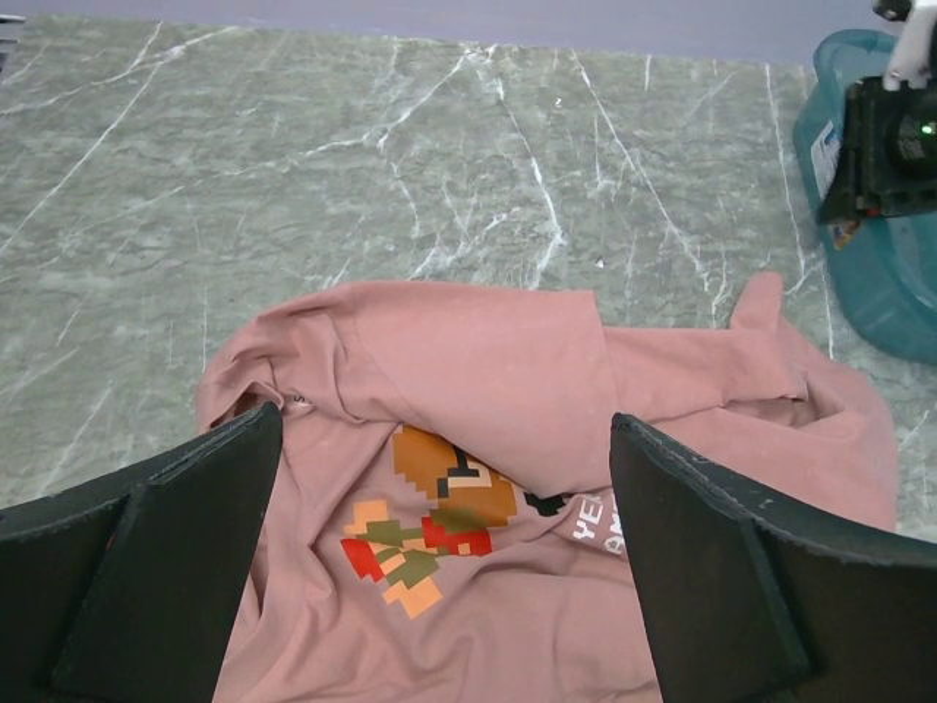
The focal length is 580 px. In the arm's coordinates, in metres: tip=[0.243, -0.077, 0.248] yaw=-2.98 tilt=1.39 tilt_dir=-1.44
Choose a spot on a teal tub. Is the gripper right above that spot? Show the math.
Teal tub: pixel (883, 264)
Where the gripper would land: (397, 556)
Gap right in the image ≈ 0.358 m
Gap up in the image ≈ 0.223 m
Image right, in the arm's axes = (cos(yaw), sin(yaw)) = (cos(-2.98), sin(-2.98)) = (-0.987, -0.161)
Image up, in the arm's axes = (-sin(yaw), cos(yaw)) = (0.161, -0.987)
Move = gap right * image right + gap up * image up = 0.358 * (-0.987, -0.161) + 0.223 * (0.161, -0.987) = (-0.317, -0.278) m
Target = tip + move = (0.243, -0.077) + (-0.317, -0.278) = (-0.074, -0.355) m
Distance to move = sqrt((-0.317)^2 + (-0.278)^2) = 0.422 m
Lined up (within 0.02 m)? 0.422 >= 0.02, so no
